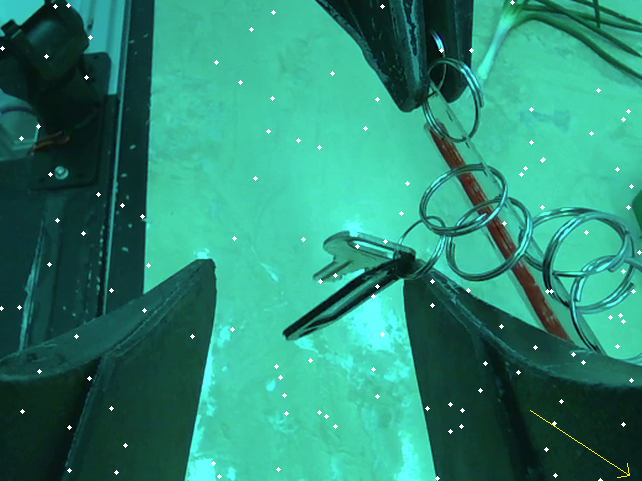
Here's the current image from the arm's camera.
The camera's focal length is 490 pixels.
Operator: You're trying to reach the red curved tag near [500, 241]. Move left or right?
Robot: right
